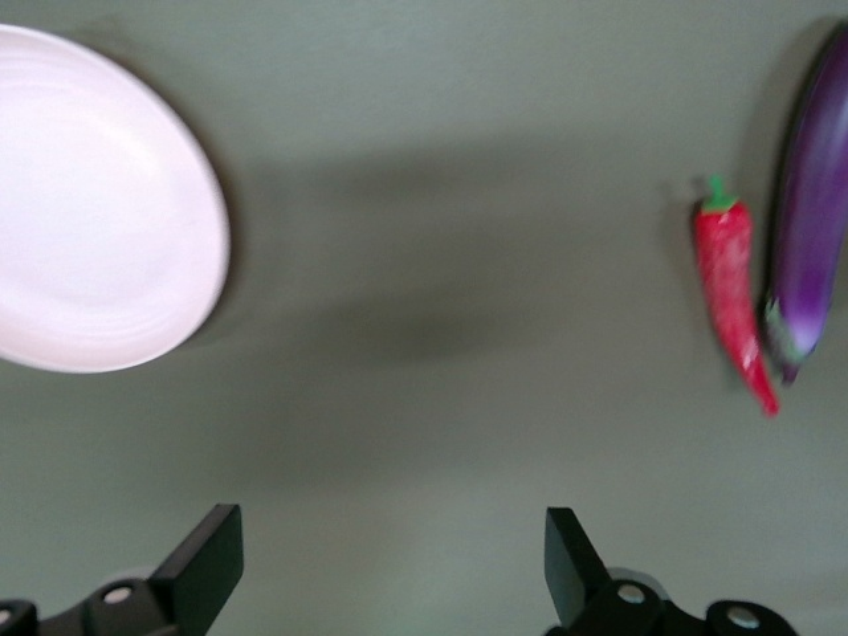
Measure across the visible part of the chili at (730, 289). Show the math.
Physical size ≈ 15.2 cm
Edges: (714, 177), (744, 381)
Size in pixels = sqrt((744 - 714)^2 + (381 - 177)^2) = 206 px
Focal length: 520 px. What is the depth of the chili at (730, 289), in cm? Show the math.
Depth = focal length * physical size / size in pixels = 520 * 15.2 / 206 = 38.4 cm
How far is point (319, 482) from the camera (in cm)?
41.5
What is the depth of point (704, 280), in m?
0.361
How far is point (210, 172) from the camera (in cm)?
29.4
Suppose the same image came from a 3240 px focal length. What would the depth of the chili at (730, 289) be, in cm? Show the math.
Depth = focal length * physical size / size in pixels = 3240 * 15.2 / 206 = 239.1 cm
